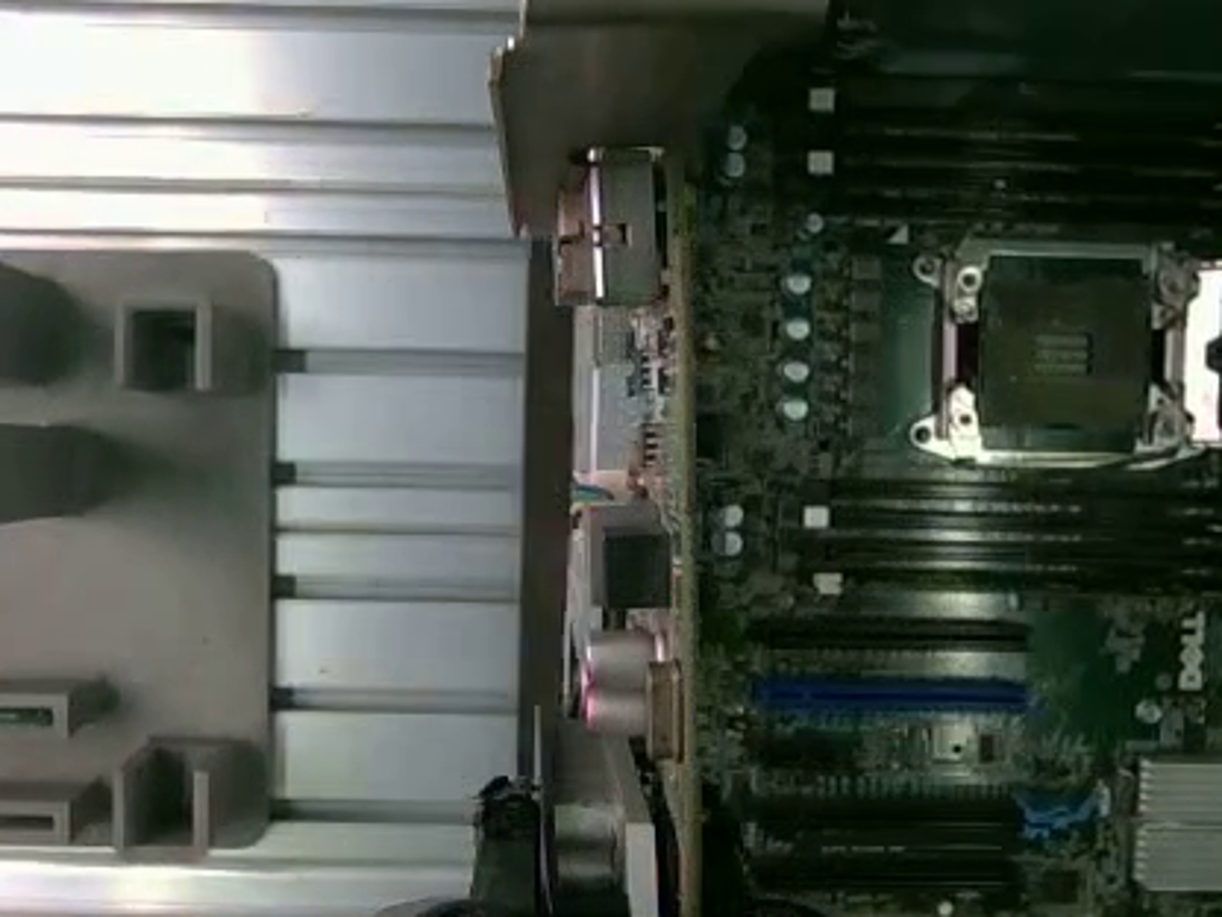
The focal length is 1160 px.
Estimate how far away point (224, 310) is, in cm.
37.8
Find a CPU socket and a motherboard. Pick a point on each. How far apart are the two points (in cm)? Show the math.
CPU socket: at (1061, 336), depth ≈ 38.7 cm
Motherboard: at (1073, 427), depth ≈ 38.8 cm
Difference across the image ≈ 3.1 cm
Depth difference = 38.8 - 38.7 = 0.1 cm
Total distance = √(difference across the image² + depth difference²) = √(3.1² + 0.1²) = 3.1 cm
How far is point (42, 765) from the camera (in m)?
0.401
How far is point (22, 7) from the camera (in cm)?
40.1
